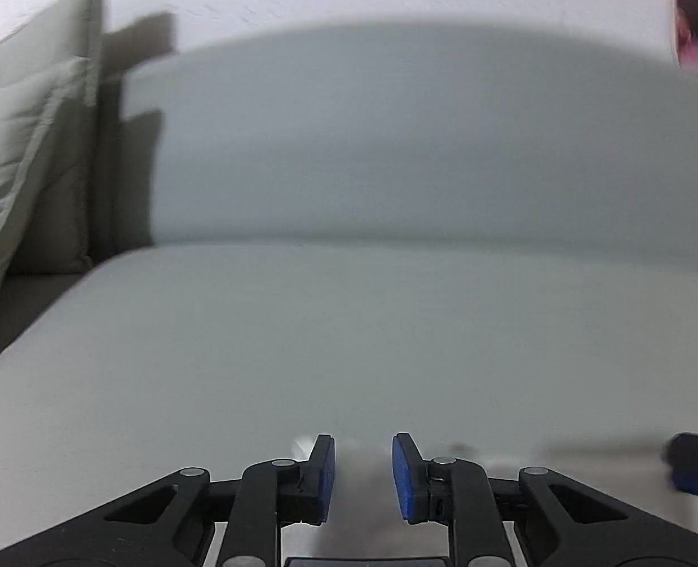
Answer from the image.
camera range to the surface at 632,154 ... 0.340 metres
lens-to-surface at 144,219 distance ... 0.490 metres
camera proximity the surface at 96,495 vs the surface at 446,88 ... The surface at 96,495
the surface at 344,475 depth (from camera) ... 0.176 metres
the surface at 434,175 range from camera ... 0.397 metres
Euclidean the surface at 96,495–the surface at 434,175 ... 0.381 metres
the surface at 576,237 depth estimate ... 0.371 metres
point-to-point distance the surface at 144,219–the surface at 632,154 ... 0.568 metres
